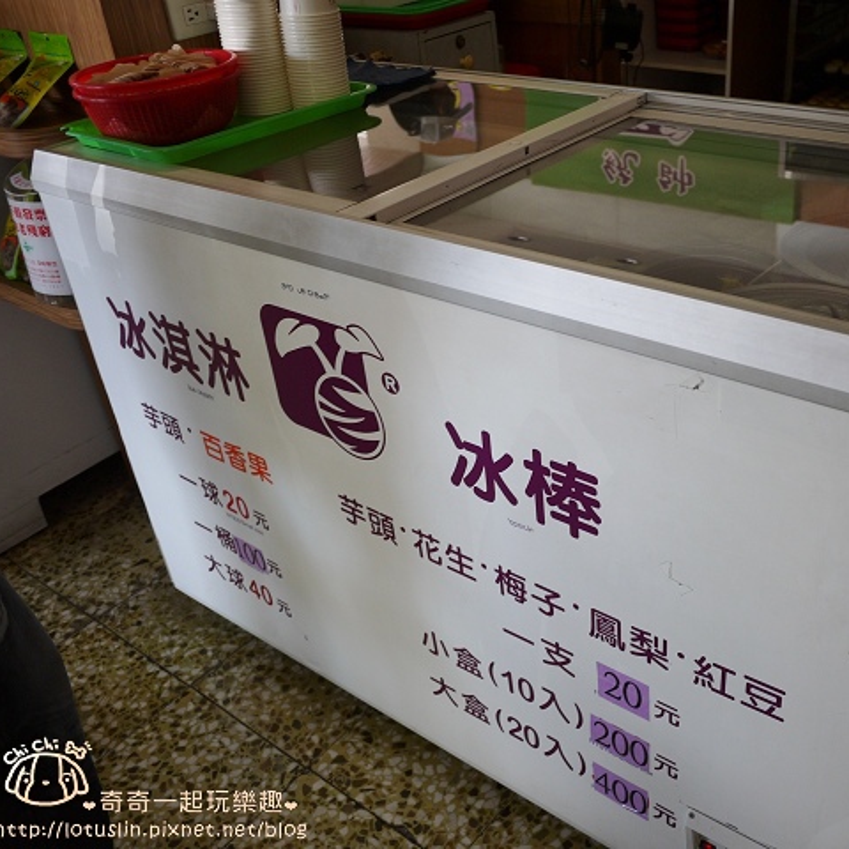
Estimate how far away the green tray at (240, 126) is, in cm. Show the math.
Edge pixels: (66, 135), (374, 93)
Actual size ≈ 45.4 cm
Apparent size = √((374 - 66)² + (135 - 93)²) = 311 px
Focal length ≈ 920 px
Distance = focal length · actual size / apparent size = 920 · 45.4 / 311 = 134.3 cm
